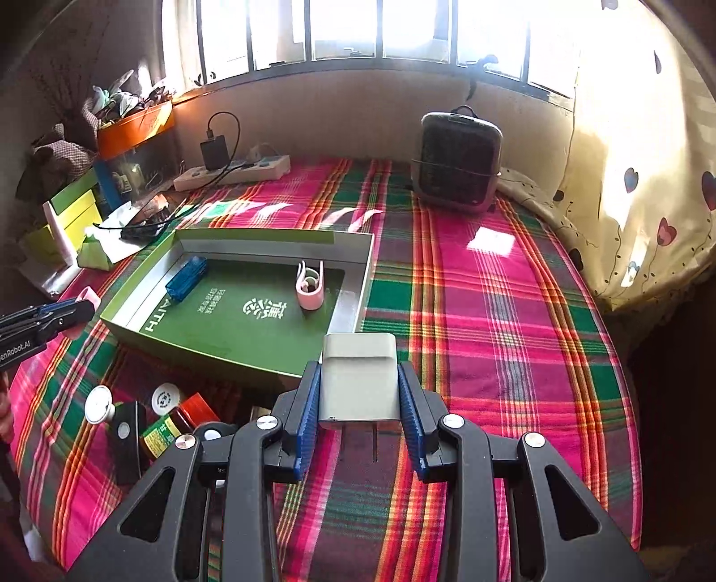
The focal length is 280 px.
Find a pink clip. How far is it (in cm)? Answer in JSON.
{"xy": [309, 281], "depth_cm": 23.4}
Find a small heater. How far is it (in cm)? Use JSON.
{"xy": [456, 164], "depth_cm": 30.8}
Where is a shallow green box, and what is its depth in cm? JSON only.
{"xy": [242, 326], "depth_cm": 21.8}
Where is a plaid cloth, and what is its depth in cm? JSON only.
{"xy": [503, 330], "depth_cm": 21.2}
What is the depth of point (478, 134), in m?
0.272
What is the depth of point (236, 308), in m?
0.232
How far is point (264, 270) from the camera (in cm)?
26.5
